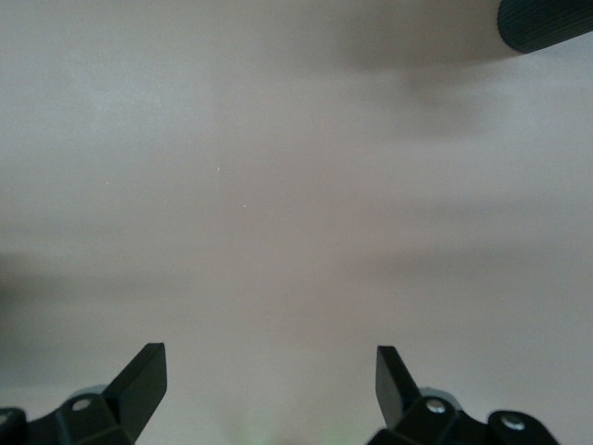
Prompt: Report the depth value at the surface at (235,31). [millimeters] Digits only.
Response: 494

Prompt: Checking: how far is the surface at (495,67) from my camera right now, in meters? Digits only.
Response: 0.505

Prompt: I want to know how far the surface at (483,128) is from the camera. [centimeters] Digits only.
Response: 52.4

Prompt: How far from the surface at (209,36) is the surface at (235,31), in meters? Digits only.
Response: 0.037

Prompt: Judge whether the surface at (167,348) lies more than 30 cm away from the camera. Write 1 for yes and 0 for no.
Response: 1

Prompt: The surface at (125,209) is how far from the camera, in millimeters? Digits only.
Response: 553

